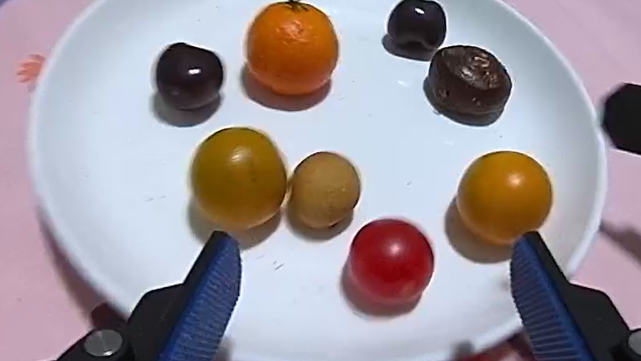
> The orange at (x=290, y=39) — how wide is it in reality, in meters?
0.04 meters
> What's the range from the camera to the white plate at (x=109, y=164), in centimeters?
20 centimeters
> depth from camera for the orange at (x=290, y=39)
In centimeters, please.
23 centimeters
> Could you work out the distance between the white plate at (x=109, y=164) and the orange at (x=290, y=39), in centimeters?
10 centimeters
